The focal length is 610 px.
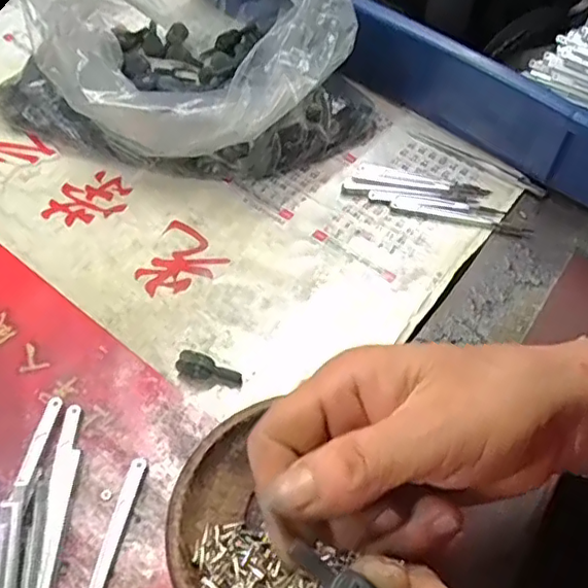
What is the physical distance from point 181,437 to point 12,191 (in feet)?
0.687

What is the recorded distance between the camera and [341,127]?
42.9cm

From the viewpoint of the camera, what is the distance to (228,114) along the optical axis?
1.227 feet

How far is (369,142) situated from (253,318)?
0.168m

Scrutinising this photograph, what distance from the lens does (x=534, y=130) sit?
1.264 feet

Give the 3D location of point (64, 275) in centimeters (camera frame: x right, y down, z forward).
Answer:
(-13.6, -1.2, 37.7)

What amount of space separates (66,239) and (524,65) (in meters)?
0.372

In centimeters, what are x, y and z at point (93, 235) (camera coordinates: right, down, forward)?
(-12.6, -3.8, 39.5)

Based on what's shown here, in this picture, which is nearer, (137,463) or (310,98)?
(137,463)

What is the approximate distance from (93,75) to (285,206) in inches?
5.72

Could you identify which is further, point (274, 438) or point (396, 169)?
point (396, 169)

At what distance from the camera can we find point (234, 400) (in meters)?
0.335

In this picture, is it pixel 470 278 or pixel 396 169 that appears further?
pixel 396 169

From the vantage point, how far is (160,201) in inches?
16.25

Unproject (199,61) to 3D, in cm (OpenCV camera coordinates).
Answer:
(-7.5, -18.6, 47.7)

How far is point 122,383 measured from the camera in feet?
1.115

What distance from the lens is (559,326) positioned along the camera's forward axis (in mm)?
352

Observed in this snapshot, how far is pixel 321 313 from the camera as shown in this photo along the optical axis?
36.1cm

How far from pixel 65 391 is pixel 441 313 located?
212mm

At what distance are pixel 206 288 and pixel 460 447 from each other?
0.208 meters

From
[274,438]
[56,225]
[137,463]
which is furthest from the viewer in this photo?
[56,225]

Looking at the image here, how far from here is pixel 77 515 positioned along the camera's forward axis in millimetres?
305

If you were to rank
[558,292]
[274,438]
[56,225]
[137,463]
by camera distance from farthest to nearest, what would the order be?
[56,225]
[558,292]
[137,463]
[274,438]
